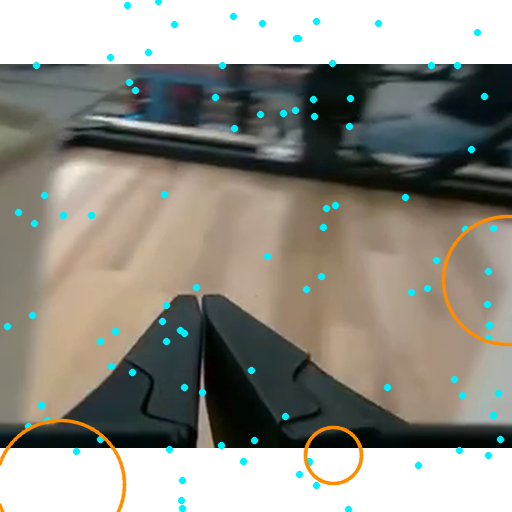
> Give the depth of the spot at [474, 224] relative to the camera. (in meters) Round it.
0.71
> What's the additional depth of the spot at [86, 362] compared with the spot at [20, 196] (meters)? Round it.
0.22
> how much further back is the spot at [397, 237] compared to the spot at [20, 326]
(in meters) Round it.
0.47
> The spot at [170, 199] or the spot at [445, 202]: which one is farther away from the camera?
spot at [445, 202]
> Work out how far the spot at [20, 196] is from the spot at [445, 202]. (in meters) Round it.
0.69
